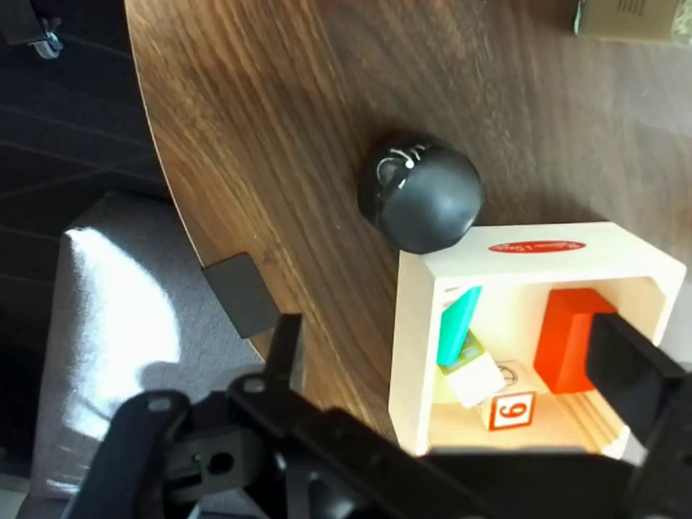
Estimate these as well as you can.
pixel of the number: (512, 411)
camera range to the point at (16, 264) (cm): 127.5
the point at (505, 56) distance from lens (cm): 26.4
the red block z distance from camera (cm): 31.9
